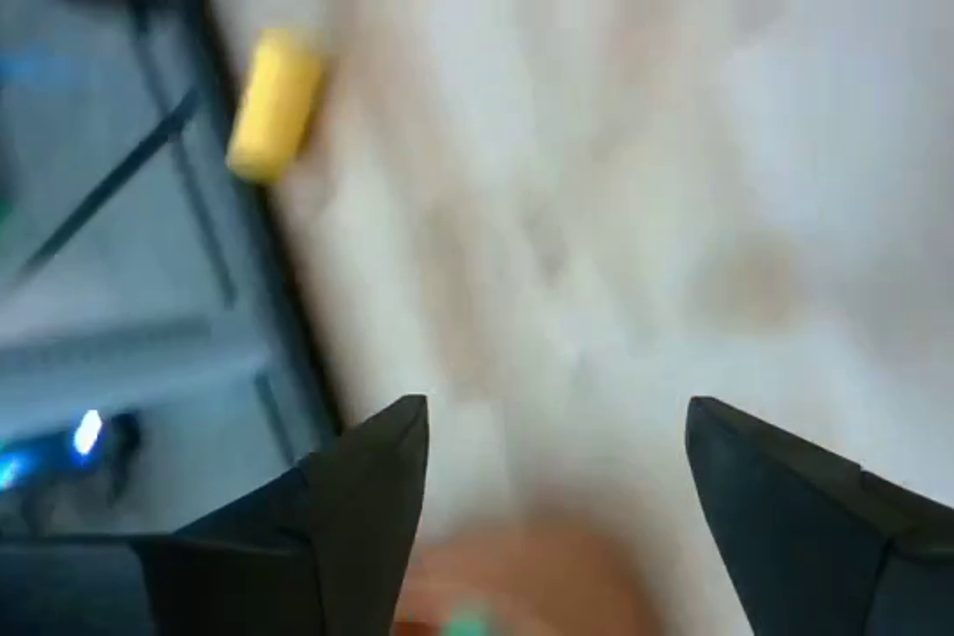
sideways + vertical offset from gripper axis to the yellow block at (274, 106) 12.3cm to the left / 6.0cm up
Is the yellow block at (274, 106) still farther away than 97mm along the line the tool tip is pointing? yes
